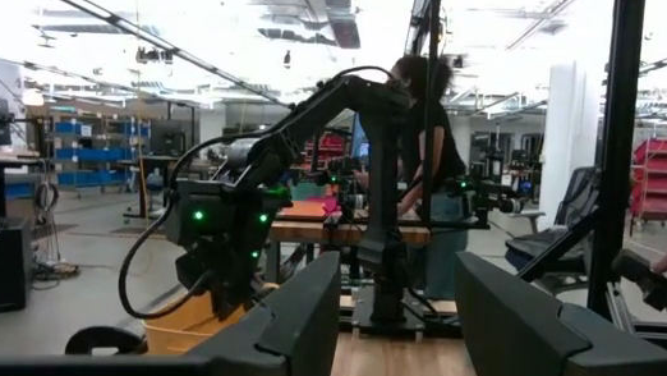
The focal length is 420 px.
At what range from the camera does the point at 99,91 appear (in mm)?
5439

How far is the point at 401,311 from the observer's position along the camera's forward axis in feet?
2.428

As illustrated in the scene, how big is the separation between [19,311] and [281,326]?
12.113ft

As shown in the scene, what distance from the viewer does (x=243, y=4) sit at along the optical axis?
15.637 feet

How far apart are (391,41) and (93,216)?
4.368 metres

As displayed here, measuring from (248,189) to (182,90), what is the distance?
5601mm

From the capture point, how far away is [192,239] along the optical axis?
1.600ft

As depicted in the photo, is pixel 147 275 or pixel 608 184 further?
pixel 147 275

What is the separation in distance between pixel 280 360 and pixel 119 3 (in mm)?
5766

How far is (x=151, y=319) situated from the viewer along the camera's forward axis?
58.5 cm

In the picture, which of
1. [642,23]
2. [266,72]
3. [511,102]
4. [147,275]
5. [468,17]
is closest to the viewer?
[642,23]

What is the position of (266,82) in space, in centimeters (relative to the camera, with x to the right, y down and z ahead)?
(-87.7, -139.2, 559.5)

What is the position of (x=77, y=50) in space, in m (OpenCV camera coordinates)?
(-3.088, -1.659, 5.251)

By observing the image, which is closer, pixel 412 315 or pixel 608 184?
pixel 608 184

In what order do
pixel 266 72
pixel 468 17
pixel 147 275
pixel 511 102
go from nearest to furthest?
pixel 147 275 < pixel 468 17 < pixel 511 102 < pixel 266 72

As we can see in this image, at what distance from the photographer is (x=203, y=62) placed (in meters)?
5.499

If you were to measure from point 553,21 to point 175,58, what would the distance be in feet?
15.134

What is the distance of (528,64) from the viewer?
4971 mm

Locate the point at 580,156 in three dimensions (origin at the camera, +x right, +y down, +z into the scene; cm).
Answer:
(269.4, -34.3, 431.0)

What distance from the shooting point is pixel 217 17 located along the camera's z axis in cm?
511.7

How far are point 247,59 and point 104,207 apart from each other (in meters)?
2.754

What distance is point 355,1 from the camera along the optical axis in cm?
431.2
